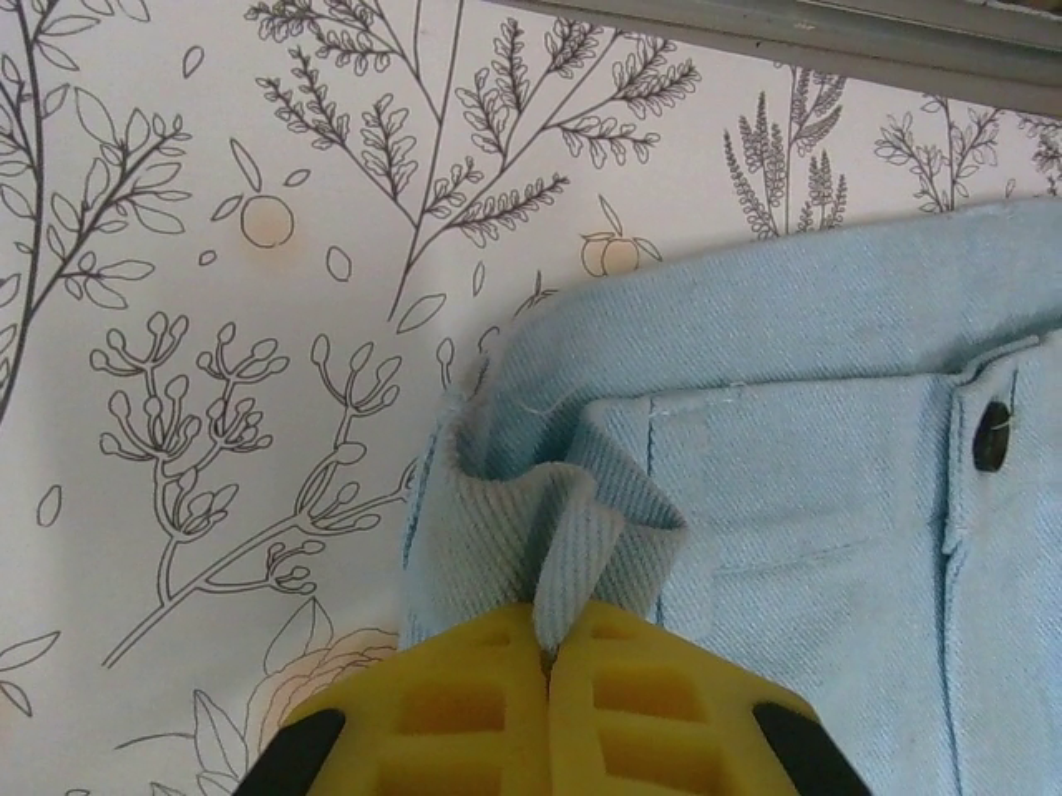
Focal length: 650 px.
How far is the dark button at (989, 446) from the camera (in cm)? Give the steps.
Real size ~ 1.8 cm
Opposite edges: (986, 472), (996, 401)
Size in pixels = sqrt((996 - 986)**2 + (472 - 401)**2) = 72 px
Depth = focal length * real size / size in pixels = 650 * 1.8 / 72 = 16.2 cm
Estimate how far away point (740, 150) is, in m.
0.146
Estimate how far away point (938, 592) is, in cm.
16.9
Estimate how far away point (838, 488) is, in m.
0.154
